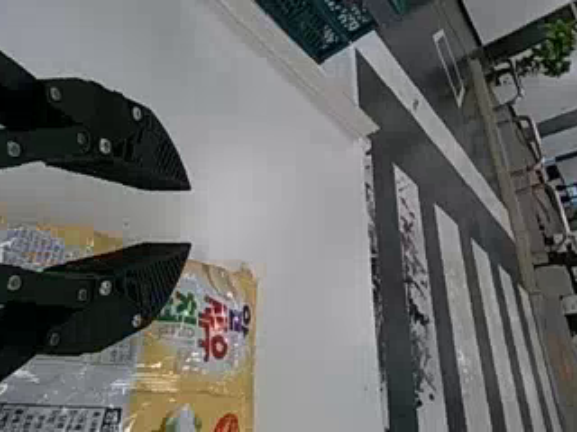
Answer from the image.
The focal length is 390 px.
does the surface at (458,242) exceed 550 centimeters in distance from the camera
Format: JSON
Answer:
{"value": false}
If I'm looking through this camera, how far away is the yellow bag at (231,360), in cm? Format: JSON
Answer:
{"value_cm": 28}
Where along the depth axis is the surface at (455,267), counting from the camera, in cm? Format: JSON
Answer:
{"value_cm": 328}
Which object lies further away from the lens, the surface at (413,290) or the surface at (365,74)? Format: JSON
Answer:
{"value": "surface at (365,74)"}
In this picture, how far from the camera is the surface at (550,252), in cm? Format: JSON
Answer:
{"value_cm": 577}
Distance of the surface at (437,67) from the lens, in cm? Format: JSON
Answer:
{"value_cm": 509}
What distance is the surface at (442,26) from the camera at, in cm? Format: JSON
Answer:
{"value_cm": 638}
Estimate the distance that separates the surface at (442,26) and the yellow bag at (231,360). Measure in cm. Format: JSON
Answer:
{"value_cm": 741}
